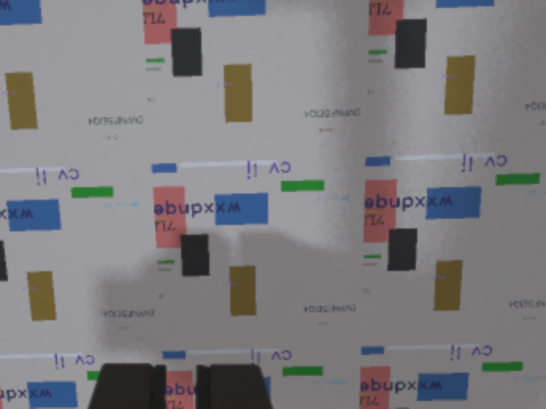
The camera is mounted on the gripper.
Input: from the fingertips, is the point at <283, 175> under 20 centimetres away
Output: yes
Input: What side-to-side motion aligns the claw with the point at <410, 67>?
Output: right 6.0 centimetres
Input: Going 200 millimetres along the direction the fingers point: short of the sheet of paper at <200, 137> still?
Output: no
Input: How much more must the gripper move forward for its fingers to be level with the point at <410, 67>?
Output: 8.4 centimetres
